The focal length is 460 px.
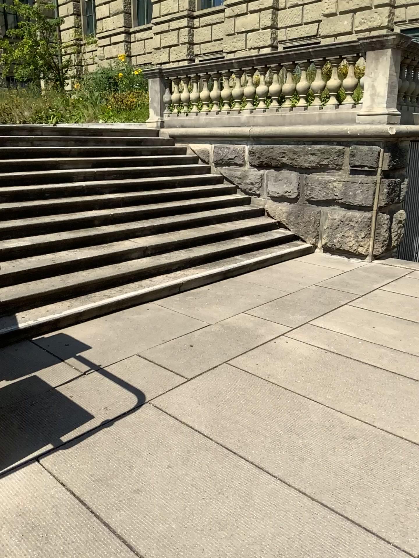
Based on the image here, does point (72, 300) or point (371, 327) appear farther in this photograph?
point (72, 300)

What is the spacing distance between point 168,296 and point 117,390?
1.94 metres

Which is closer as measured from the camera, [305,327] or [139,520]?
[139,520]

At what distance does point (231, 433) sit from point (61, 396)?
113 cm

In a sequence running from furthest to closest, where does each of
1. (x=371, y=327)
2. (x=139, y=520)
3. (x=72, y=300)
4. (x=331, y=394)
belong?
(x=72, y=300) → (x=371, y=327) → (x=331, y=394) → (x=139, y=520)

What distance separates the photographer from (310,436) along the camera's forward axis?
2.57 m

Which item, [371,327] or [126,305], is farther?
[126,305]

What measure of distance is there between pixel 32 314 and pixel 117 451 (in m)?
2.17

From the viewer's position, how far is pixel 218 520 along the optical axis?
199cm

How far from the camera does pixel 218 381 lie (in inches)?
125

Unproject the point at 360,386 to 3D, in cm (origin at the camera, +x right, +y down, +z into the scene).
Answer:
(102, 76, 312)

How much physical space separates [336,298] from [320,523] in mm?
3020

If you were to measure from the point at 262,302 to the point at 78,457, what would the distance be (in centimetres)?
272

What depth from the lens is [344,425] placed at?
2670 mm

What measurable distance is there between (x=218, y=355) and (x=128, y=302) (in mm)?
1483

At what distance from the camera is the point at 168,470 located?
7.49 ft

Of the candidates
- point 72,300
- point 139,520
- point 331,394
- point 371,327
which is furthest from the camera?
point 72,300

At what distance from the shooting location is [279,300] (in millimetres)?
4777

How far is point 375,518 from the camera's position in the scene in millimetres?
2020

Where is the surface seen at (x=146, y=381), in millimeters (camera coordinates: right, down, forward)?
(-424, 739, 3158)

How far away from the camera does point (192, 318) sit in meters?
4.31

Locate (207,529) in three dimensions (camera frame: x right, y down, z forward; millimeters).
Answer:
(-5, 1077, 1944)

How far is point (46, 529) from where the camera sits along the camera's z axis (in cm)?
194
